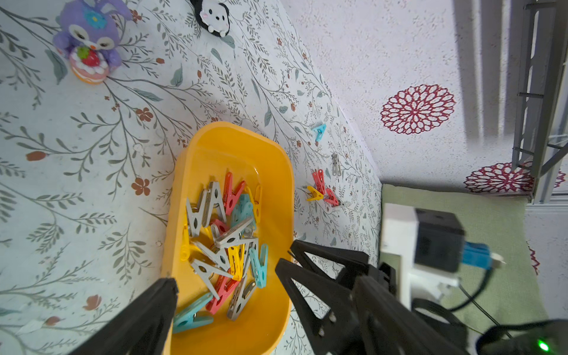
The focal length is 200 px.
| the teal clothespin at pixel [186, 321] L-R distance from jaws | 9.3 centimeters left |
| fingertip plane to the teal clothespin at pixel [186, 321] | 6.8 centimeters |
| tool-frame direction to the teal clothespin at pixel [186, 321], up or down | down |
